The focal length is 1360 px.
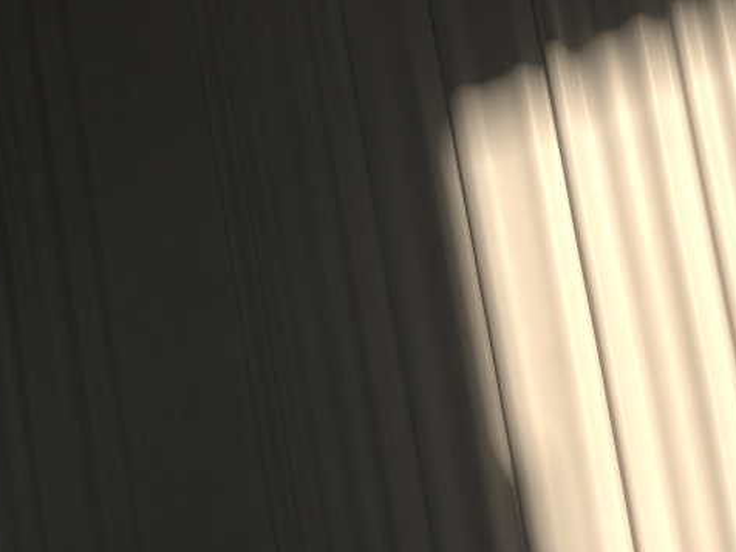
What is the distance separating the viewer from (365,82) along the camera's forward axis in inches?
322

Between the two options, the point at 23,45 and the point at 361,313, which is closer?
the point at 361,313

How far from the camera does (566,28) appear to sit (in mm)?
7681

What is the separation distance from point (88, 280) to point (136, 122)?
104cm

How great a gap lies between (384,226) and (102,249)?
84.2 inches

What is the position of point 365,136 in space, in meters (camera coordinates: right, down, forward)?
(-0.02, -0.77, 8.13)

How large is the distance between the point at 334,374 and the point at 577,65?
209cm

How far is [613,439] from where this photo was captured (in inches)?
282

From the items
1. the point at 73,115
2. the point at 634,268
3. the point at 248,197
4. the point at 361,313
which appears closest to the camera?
the point at 634,268

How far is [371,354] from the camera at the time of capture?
25.8 feet

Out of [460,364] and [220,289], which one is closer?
[460,364]

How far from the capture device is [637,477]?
6.96m

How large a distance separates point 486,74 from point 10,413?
13.1 feet

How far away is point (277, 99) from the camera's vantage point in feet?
28.0

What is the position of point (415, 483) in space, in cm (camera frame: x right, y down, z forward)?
(28, 116, 772)

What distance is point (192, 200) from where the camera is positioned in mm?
8724

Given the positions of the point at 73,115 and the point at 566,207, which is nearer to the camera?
the point at 566,207

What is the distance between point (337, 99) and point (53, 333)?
8.35 feet

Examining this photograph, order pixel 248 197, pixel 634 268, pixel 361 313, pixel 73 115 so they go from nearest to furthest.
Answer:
pixel 634 268 < pixel 361 313 < pixel 248 197 < pixel 73 115

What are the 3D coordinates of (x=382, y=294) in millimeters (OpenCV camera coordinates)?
(83, 111, 8022)

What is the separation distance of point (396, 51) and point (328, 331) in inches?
62.8

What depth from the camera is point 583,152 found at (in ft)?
24.5

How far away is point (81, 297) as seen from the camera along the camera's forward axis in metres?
9.13
